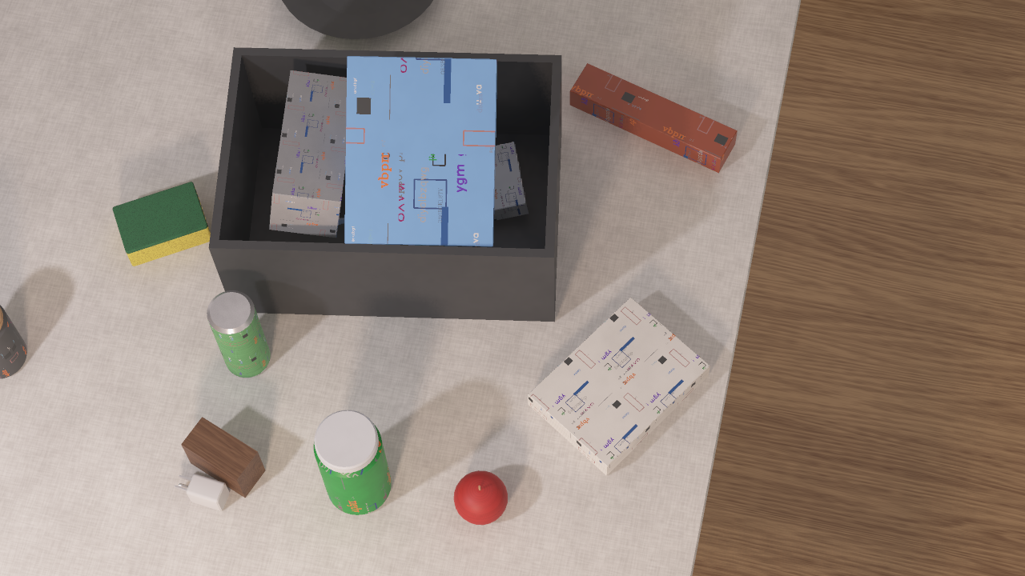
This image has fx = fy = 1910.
(1) Is the box at (618, 386) more than 10 ft from where the picture was taken?
a) No b) Yes
Solution: a
(2) Find out if the block at (223, 457) is farther than 12 ft from the camera
a) No b) Yes
Solution: a
(3) Looking at this photo, would you say the spot at (173, 558) is nearer to the camera than the spot at (726, 434)?
a) No b) Yes
Solution: b
(4) I want to know how far the spot at (764, 26) is from the camera.
a) 7.9 ft b) 4.1 ft
Solution: a
